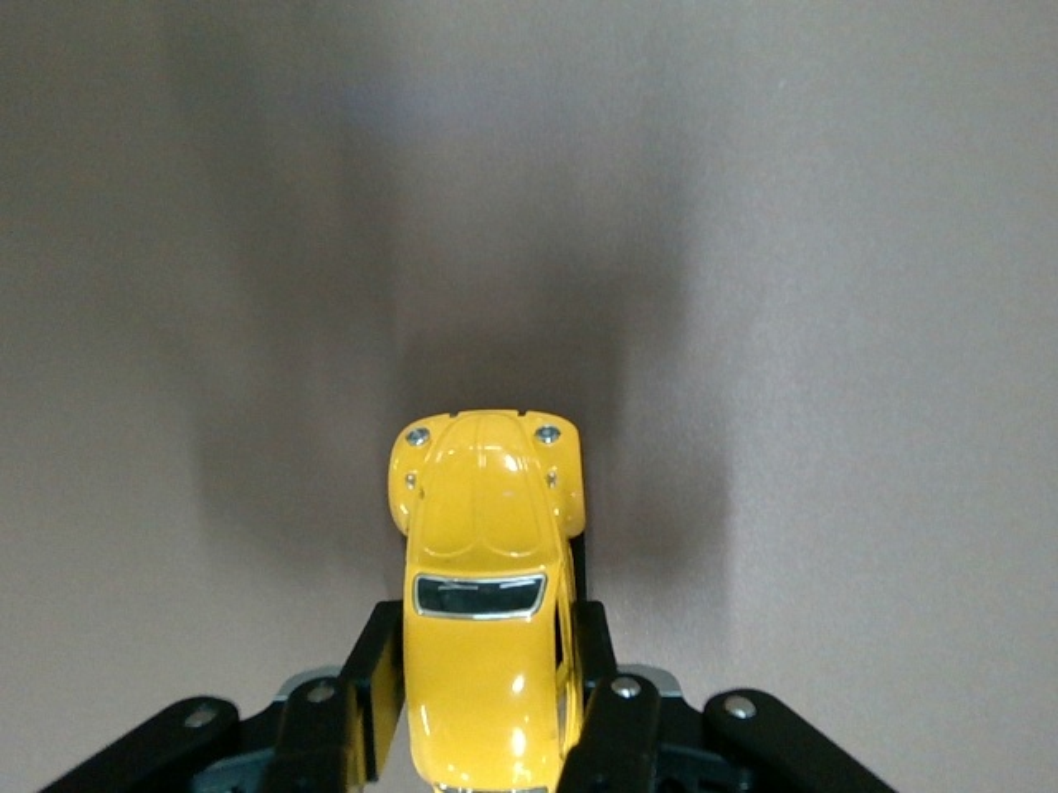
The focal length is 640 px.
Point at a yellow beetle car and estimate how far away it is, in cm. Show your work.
Location: (486, 483)
Opposite edges: (404, 601), (571, 601)
Size in the image = 571 - 404 = 167 px
Real size ~ 3.6 cm
Distance = focal length * real size / size in the image = 640 * 3.6 / 167 = 13.8 cm
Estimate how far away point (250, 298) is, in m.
0.165
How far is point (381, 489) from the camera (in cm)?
16.9
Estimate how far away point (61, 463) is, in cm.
17.4
